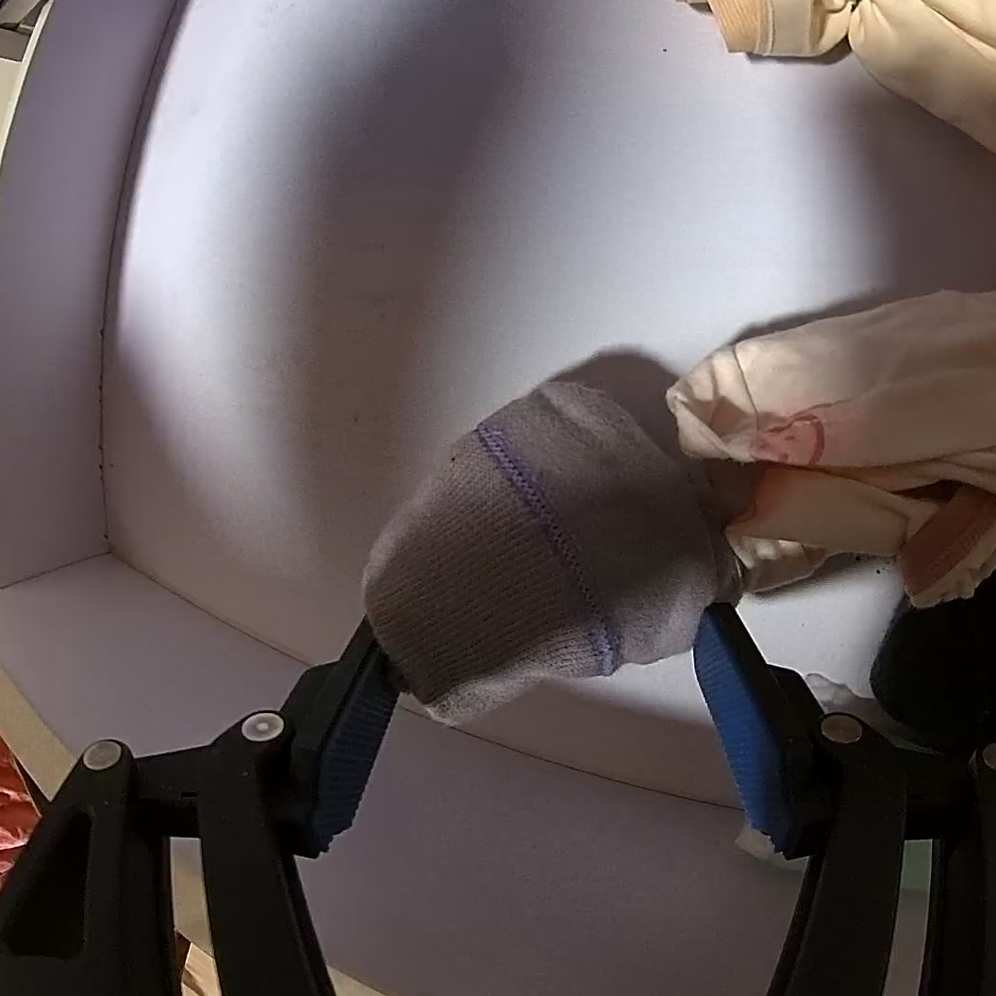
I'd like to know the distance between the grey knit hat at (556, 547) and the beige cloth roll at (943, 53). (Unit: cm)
14.9 cm.

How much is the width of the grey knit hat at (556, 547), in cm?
7.2 cm.

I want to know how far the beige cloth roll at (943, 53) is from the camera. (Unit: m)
0.088 m.

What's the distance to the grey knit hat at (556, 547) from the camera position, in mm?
109 mm.

